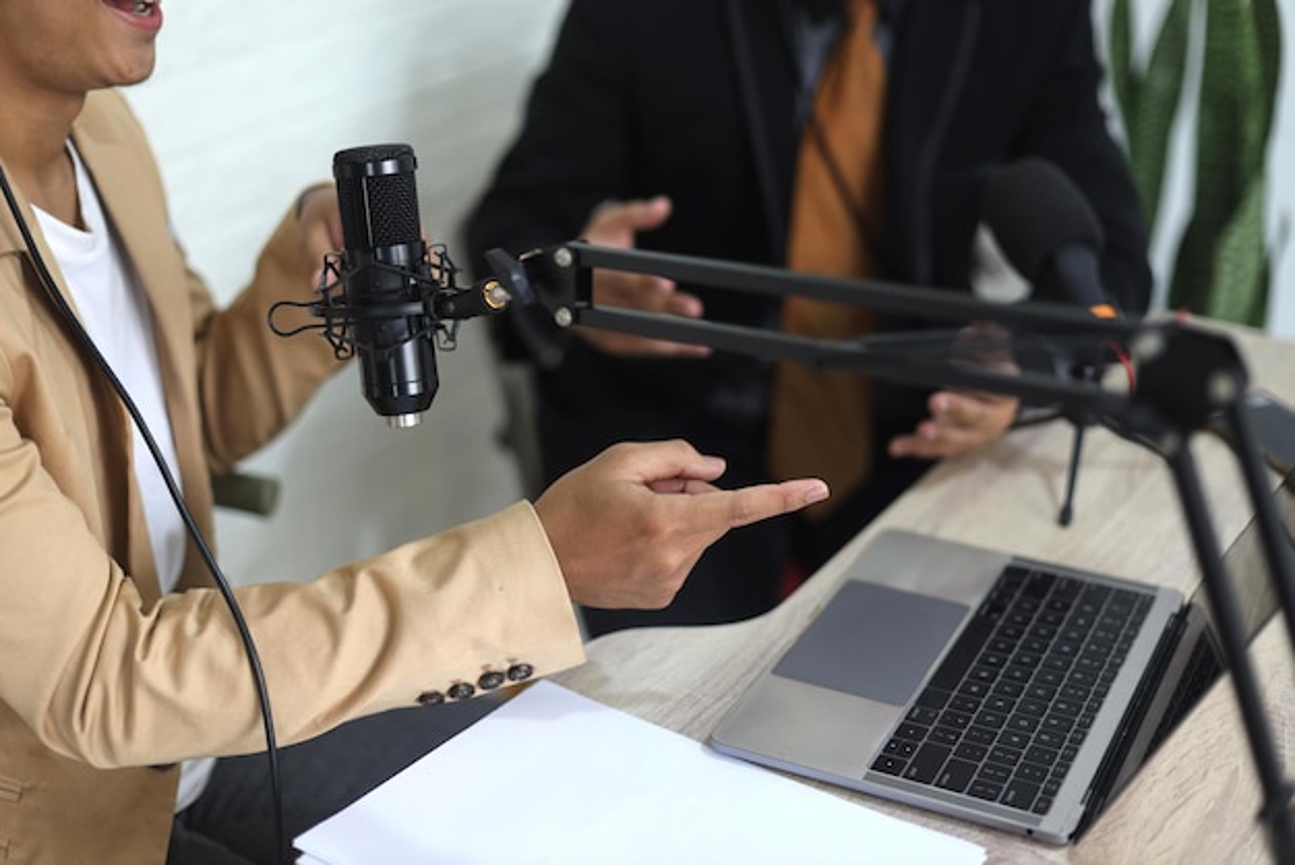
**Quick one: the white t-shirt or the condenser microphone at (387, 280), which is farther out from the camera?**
the white t-shirt

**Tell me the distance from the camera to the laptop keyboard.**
about 5 ft

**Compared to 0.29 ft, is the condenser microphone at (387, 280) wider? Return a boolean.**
false

